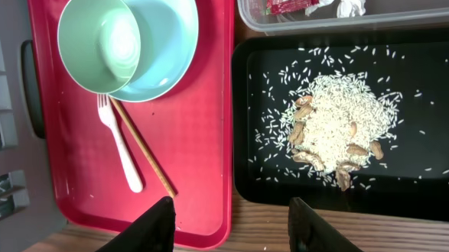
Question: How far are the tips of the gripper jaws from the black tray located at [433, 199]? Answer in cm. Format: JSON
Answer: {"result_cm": 29.5}

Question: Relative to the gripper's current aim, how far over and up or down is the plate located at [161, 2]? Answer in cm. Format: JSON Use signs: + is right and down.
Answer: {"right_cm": -8.9, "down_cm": -7.4}

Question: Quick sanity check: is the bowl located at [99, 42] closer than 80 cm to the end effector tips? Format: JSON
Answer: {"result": true}

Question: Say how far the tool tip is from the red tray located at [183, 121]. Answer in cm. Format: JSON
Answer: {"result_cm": 25.1}

